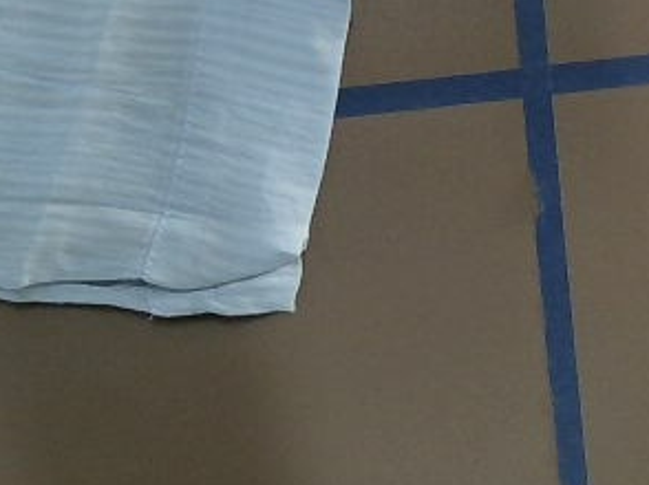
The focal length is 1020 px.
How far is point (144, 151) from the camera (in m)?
0.35
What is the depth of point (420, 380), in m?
0.35
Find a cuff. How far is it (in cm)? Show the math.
Location: (250, 120)
Opposite edges: (185, 120), (324, 153)
Apparent size = sqrt((324 - 185)^2 + (153 - 120)^2) = 143 px
Real size: about 4.8 cm
Depth = focal length * real size / apparent size = 1020 * 4.8 / 143 = 34.2 cm
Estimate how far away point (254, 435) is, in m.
0.35
